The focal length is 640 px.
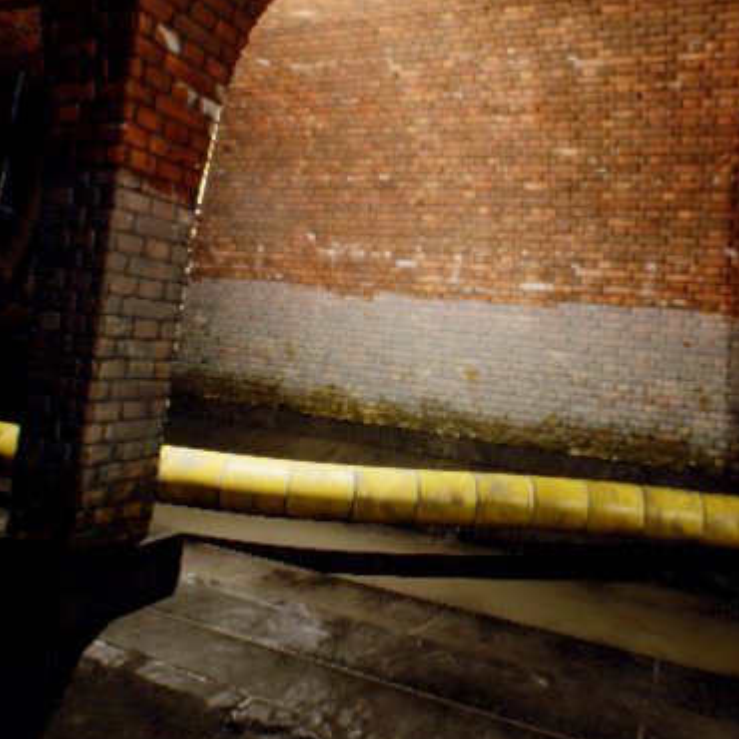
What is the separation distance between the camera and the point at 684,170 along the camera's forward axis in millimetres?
5906

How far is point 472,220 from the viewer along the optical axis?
7202mm

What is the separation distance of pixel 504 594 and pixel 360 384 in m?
3.80

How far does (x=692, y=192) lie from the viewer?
5.96 meters

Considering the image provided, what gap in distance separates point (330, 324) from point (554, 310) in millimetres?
2870

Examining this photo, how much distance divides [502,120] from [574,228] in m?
1.40

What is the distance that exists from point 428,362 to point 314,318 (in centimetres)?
168

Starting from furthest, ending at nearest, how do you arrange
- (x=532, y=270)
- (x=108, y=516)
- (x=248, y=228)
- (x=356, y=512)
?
(x=248, y=228), (x=532, y=270), (x=356, y=512), (x=108, y=516)

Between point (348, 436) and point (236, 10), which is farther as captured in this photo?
point (348, 436)

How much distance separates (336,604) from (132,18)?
3.21m

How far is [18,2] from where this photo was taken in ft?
22.6

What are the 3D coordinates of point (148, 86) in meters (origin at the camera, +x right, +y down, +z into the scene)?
(-0.95, -1.25, 2.86)

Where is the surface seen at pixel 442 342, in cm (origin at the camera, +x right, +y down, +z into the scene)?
(89, -34, 751)

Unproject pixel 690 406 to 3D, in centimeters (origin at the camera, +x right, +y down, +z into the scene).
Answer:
(329, 37, 620)

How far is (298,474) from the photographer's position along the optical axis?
5.00 metres

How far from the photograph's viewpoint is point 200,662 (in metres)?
2.60

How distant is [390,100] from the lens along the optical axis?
6.89 metres

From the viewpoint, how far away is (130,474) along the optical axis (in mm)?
3166

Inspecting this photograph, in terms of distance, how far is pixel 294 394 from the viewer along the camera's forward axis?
850 centimetres

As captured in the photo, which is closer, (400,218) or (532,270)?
(532,270)

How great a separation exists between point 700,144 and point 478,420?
12.3ft

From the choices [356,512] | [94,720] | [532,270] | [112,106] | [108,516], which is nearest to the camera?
[94,720]

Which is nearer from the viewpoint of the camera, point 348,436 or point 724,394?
point 724,394
